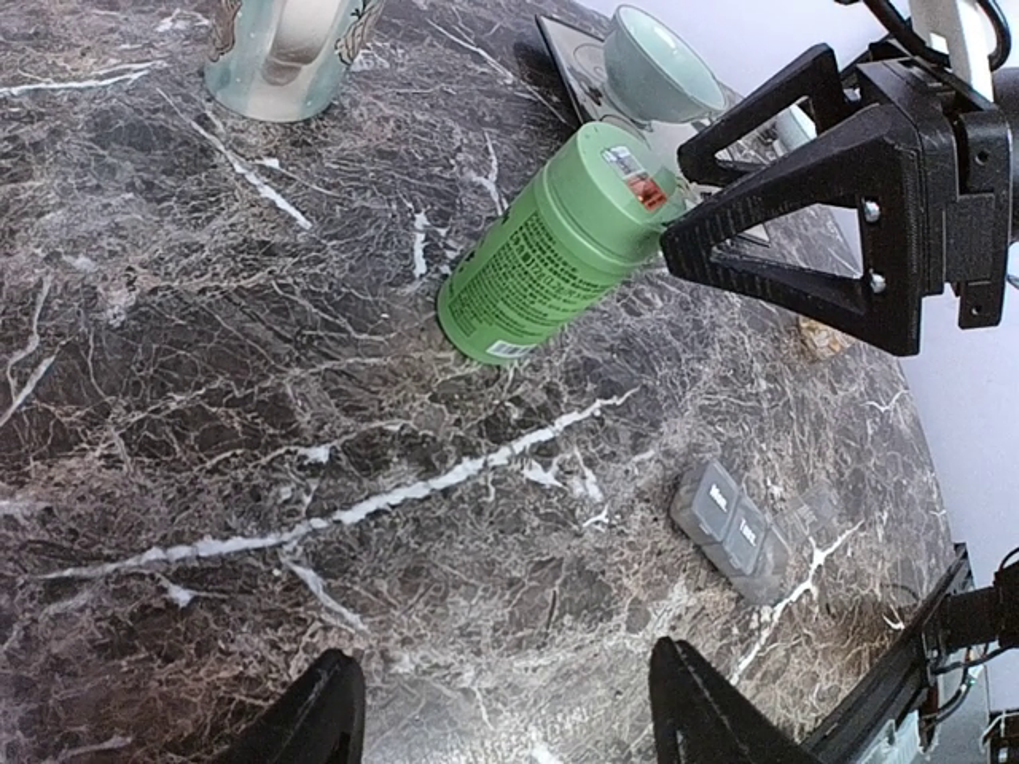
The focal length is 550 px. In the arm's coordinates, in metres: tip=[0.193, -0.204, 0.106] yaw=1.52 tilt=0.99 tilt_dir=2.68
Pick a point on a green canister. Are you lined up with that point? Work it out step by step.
Green canister: pixel (589, 218)
Going straight down, the gripper lands at: (358, 653)
Offset right in the image ≈ 0.033 m
Offset up in the image ≈ 0.126 m
Image right, in the arm's axes = (cos(yaw), sin(yaw)) = (cos(1.52), sin(1.52)) = (0.051, 0.999)
Image up, in the arm's axes = (-sin(yaw), cos(yaw)) = (-0.999, 0.051)
Move = offset right × image right + offset up × image up = 0.033 × (0.051, 0.999) + 0.126 × (-0.999, 0.051) = (-0.124, 0.039) m
New position = tip + move = (0.193, -0.204) + (-0.124, 0.039) = (0.069, -0.165) m
Distance to move = √((-0.124)² + 0.039²) = 0.130 m
Lined up (within 0.02 m)? 0.130 ≥ 0.02, so no
